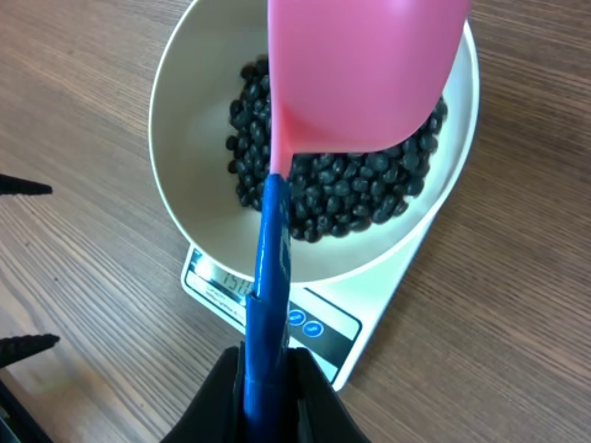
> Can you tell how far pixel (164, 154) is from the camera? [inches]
About 8.9 inches.
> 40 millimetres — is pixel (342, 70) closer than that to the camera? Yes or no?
No.
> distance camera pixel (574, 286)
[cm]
About 23.2 centimetres.
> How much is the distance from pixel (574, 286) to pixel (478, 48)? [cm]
About 15.0 centimetres.
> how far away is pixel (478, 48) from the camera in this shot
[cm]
About 24.9 centimetres.
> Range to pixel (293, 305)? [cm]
About 27.8 centimetres.
